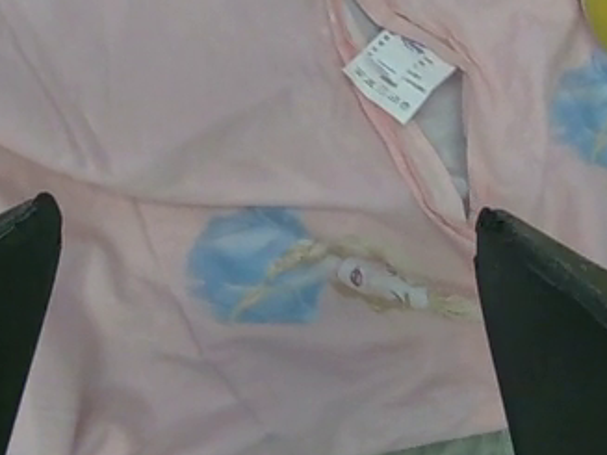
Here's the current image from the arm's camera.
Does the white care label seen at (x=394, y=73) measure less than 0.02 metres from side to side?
no
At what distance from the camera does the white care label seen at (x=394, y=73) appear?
about 0.432 metres
